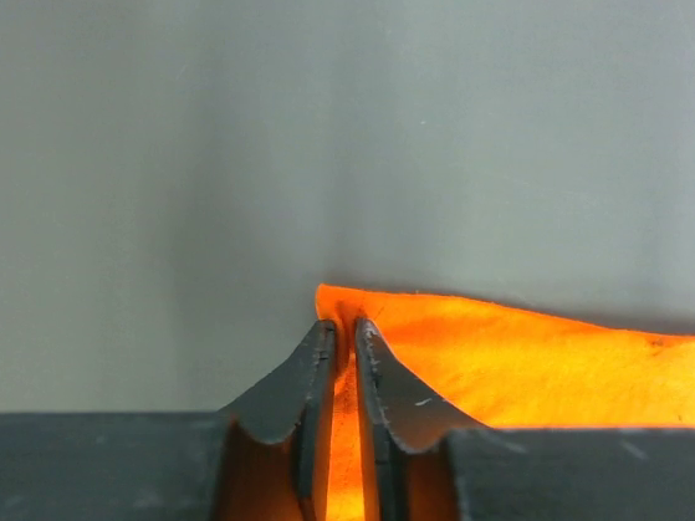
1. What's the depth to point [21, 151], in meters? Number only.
0.138
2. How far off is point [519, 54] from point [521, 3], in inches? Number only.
0.6
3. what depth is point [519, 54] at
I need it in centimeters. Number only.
14.8
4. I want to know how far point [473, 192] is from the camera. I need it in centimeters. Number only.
15.1
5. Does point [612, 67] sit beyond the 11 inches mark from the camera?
No.
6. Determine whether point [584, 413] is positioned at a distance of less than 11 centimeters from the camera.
No.
